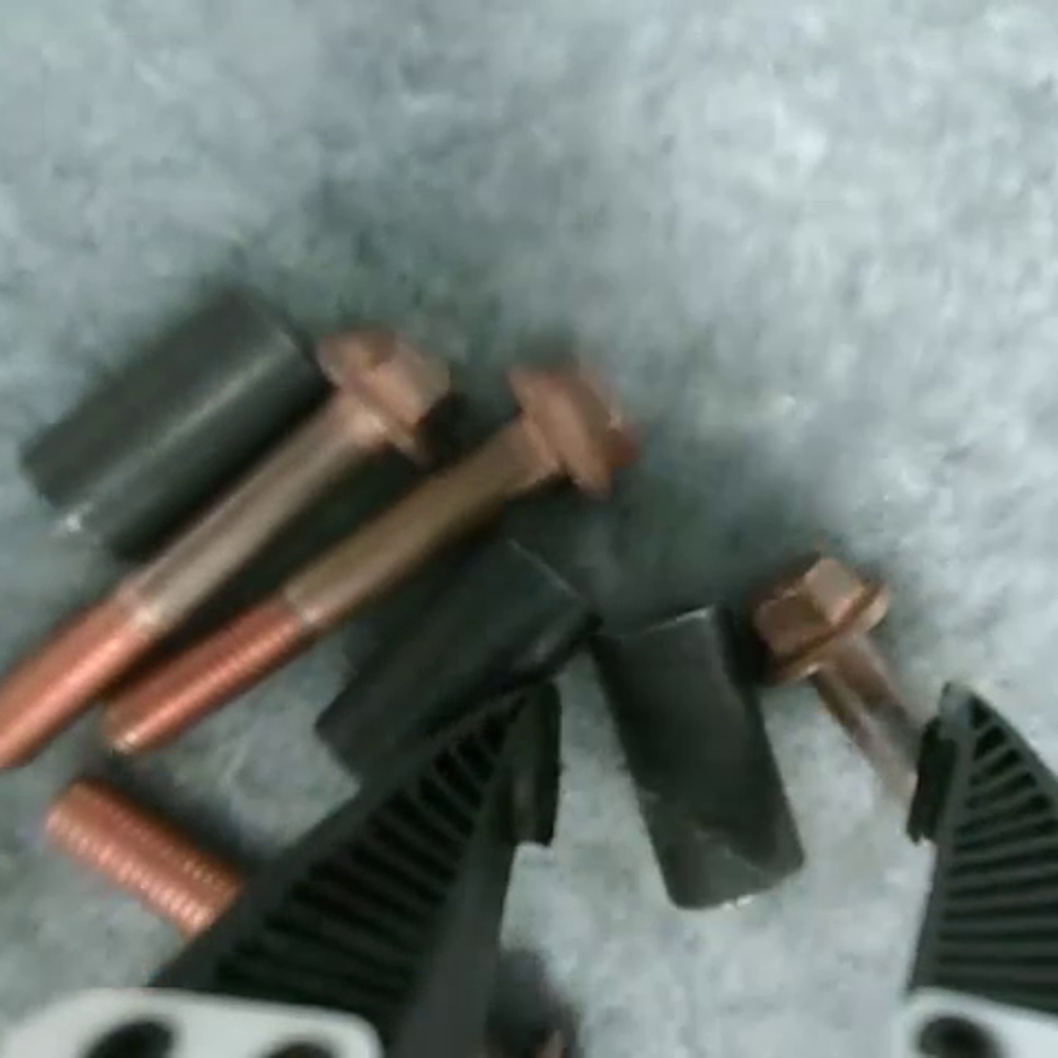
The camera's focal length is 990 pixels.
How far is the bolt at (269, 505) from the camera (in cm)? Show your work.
Real size: about 6.5 cm
Opposite edges: (30, 756), (417, 352)
Size in pixels = sqrt((417 - 30)^2 + (756 - 352)^2) = 559 px
Distance = focal length * real size / size in pixels = 990 * 6.5 / 559 = 11.5 cm
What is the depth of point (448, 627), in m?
0.108
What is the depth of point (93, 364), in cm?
11.8
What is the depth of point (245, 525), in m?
0.109
